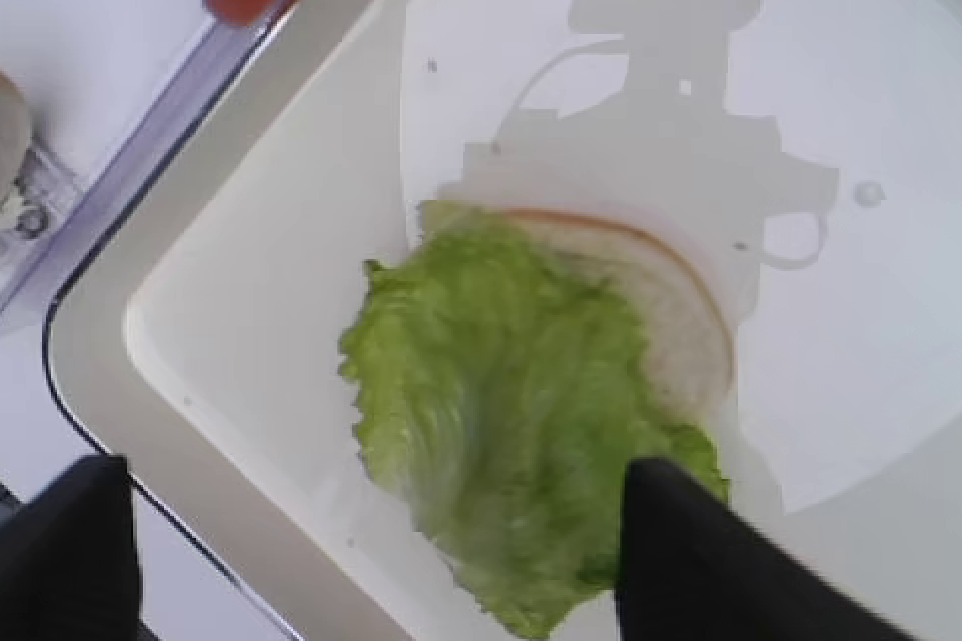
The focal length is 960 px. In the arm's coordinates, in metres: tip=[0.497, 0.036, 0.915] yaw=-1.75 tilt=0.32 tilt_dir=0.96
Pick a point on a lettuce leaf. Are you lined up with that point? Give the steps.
Lettuce leaf: at (507, 408)
Going straight down, the gripper lands at: (507, 304)
Gap right in the image ~ 0.001 m
Gap up in the image ~ -0.023 m
Image right, in the arm's axes = (cos(yaw), sin(yaw)) = (cos(-1.75), sin(-1.75)) = (-0.178, -0.984)
Image up, in the arm's axes = (-sin(yaw), cos(yaw)) = (0.984, -0.178)
Move = gap right * image right + gap up * image up = 0.001 * (-0.178, -0.984) + (-0.023) * (0.984, -0.178) = (-0.023, 0.003) m
Goal = tip + move = (0.497, 0.036) + (-0.023, 0.003) = (0.474, 0.039) m
Length of the move = sqrt((-0.023)**2 + 0.003**2) = 0.023 m
Lined up (within 0.02 m)? 0.023 >= 0.02, so no
